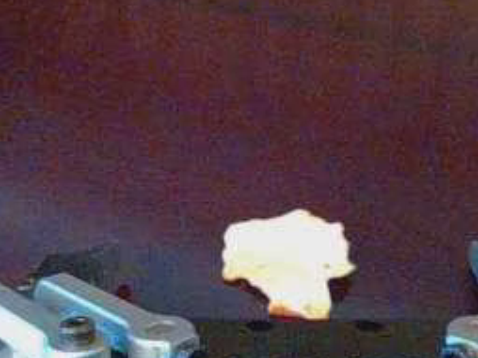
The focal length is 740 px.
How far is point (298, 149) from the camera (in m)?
0.257
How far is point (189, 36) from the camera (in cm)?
32.0
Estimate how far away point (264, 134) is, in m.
0.265
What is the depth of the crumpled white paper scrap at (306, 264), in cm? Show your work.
Physical size ≈ 3.8 cm
Edges: (223, 260), (355, 267)
Size in pixels = √((355 − 223)² + (267 − 260)²) = 132 px
Depth = focal length × physical size ÷ size in pixels = 740 × 3.8 ÷ 132 = 21.3 cm
